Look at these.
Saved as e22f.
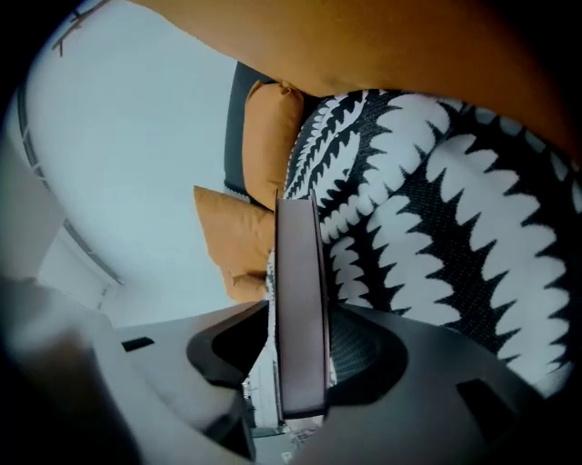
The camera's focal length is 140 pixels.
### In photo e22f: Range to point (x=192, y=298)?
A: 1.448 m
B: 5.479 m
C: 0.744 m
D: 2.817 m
A

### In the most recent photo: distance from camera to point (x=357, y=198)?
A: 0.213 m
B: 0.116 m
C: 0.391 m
B

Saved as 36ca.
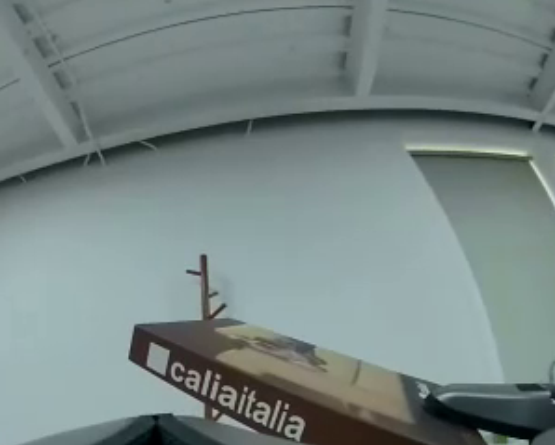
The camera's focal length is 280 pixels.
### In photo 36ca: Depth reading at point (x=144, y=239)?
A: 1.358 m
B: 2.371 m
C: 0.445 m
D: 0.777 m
A

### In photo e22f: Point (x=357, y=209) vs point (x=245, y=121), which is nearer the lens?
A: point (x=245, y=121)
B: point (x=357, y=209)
B

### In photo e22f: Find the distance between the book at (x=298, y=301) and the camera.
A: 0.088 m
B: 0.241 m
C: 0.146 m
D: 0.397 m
A

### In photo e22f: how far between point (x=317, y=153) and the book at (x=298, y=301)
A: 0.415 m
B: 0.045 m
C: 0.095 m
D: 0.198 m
D

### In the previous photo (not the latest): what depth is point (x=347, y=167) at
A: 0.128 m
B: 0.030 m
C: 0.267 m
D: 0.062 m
A

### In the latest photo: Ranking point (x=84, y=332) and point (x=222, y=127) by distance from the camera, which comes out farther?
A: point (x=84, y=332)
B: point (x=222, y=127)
B

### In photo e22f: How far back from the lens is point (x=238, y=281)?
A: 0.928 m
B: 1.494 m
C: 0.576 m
C

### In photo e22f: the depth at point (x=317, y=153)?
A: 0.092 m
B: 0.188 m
B

